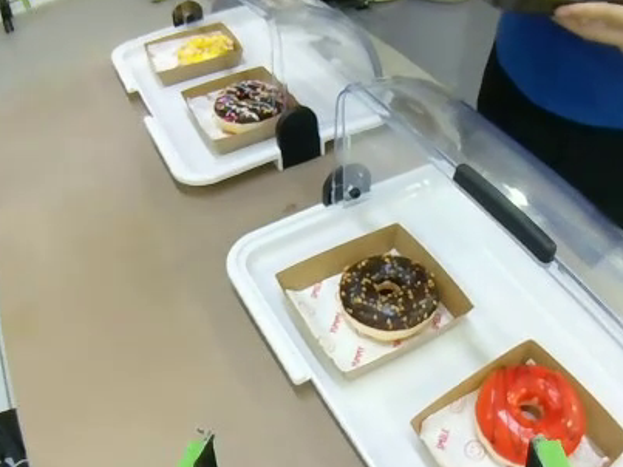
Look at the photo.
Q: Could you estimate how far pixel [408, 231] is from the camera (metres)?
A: 0.556 m.
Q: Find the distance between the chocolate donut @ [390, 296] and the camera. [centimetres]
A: 50.2 cm.
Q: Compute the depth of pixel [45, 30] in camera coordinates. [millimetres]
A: 3238 mm.
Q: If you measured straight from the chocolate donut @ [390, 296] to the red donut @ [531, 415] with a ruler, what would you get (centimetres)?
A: 16.5 cm.
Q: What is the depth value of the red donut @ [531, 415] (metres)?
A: 0.414 m.
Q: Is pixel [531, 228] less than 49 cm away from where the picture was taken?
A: Yes.
